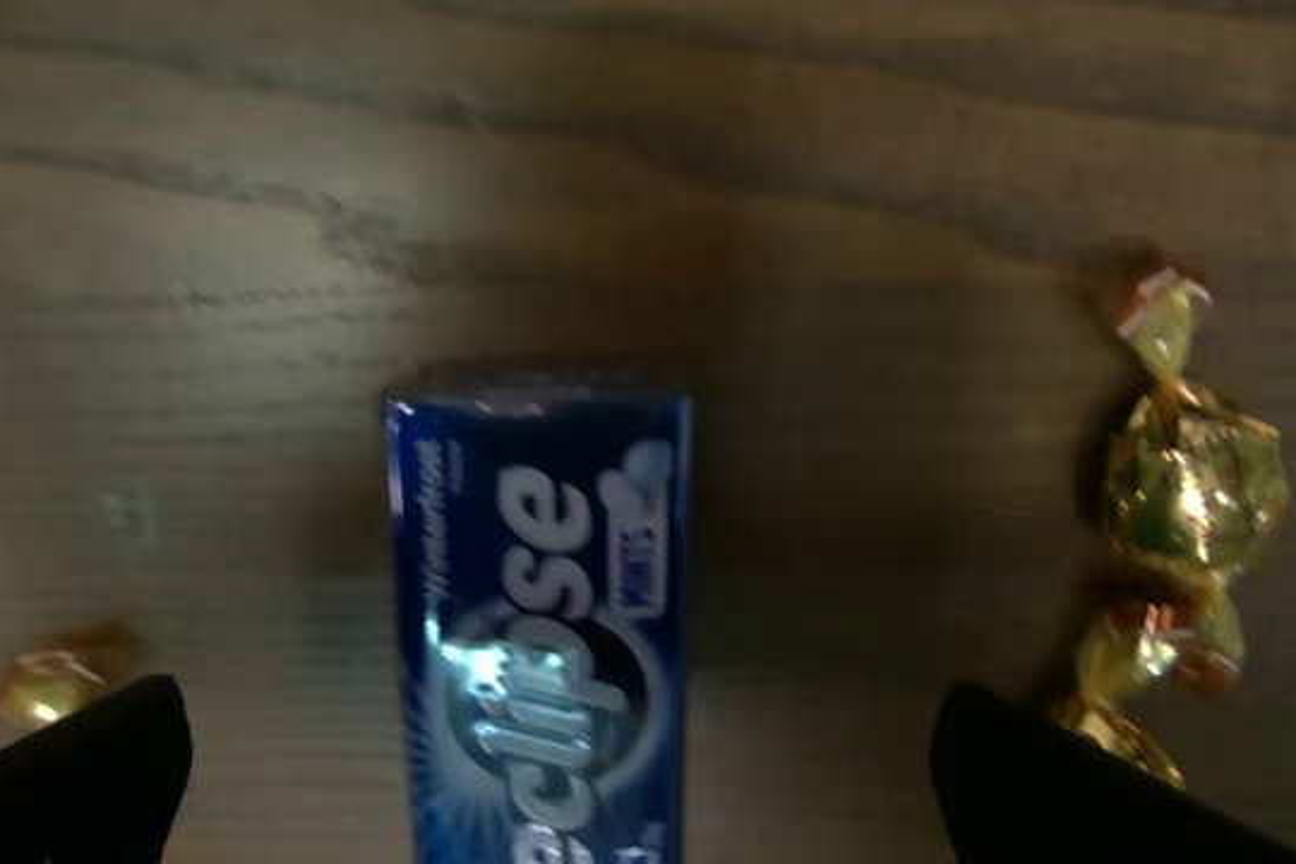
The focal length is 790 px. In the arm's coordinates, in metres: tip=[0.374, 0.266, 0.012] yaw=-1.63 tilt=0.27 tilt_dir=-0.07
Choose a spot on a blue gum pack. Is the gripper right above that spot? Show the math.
Blue gum pack: at (541, 634)
Spot straight below the gripper: (569, 680)
Offset right in the picture ~ -0.003 m
Offset up in the picture ~ 0.008 m
Picture right, in the arm's axes = (cos(yaw), sin(yaw)) = (cos(-1.63), sin(-1.63)) = (-0.059, -0.998)
Picture up, in the arm's axes = (-sin(yaw), cos(yaw)) = (0.998, -0.059)
Move = offset right * picture right + offset up * picture up = -0.003 * (-0.059, -0.998) + 0.008 * (0.998, -0.059) = (0.008, 0.003) m
Goal = tip + move = (0.374, 0.266) + (0.008, 0.003) = (0.382, 0.269) m
Length of the move = sqrt(0.008**2 + 0.003**2) = 0.009 m
Lined up (within 0.02 m)? 0.009 < 0.02, so yes
